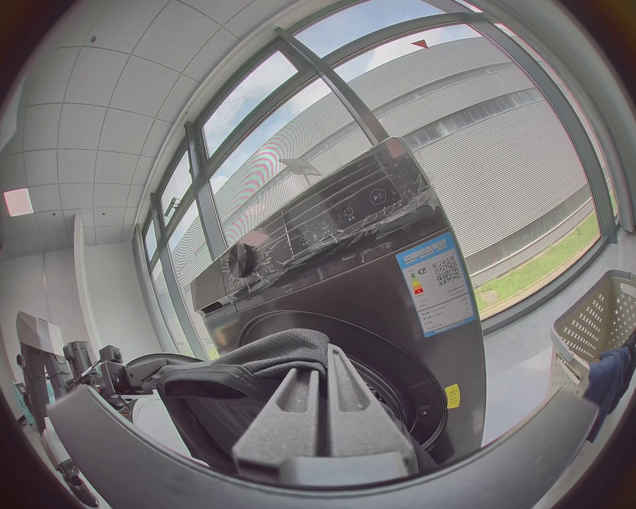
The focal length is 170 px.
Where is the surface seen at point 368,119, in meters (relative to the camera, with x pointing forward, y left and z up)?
(0.742, -0.261, 0.708)

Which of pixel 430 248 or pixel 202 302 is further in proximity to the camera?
pixel 202 302

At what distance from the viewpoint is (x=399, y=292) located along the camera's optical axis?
0.190 meters

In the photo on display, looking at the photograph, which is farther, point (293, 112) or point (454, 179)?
point (293, 112)

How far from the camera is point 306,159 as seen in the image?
3.513 feet

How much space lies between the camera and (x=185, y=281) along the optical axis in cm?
197.9

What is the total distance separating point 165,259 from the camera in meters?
2.110

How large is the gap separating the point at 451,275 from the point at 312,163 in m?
1.107

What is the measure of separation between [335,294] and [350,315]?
3.6 cm

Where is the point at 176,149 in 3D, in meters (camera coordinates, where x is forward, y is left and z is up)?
(1.782, 2.042, 1.492)

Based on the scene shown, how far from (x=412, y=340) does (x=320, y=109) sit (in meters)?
1.370

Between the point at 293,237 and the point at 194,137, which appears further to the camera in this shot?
the point at 194,137

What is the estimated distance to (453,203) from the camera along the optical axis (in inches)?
29.28

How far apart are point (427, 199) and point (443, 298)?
0.370 ft

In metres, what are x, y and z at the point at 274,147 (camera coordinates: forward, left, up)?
(1.171, 0.345, 0.819)

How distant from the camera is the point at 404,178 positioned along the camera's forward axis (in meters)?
0.166

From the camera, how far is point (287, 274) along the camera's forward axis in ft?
0.823

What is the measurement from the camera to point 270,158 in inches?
46.92

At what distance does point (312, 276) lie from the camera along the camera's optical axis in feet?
0.771

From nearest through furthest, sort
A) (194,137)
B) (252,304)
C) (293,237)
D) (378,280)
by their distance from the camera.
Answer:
(378,280) → (293,237) → (252,304) → (194,137)

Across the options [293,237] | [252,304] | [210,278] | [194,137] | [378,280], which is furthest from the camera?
[194,137]

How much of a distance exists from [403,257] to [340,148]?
3.369 ft

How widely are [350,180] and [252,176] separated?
1.356 meters
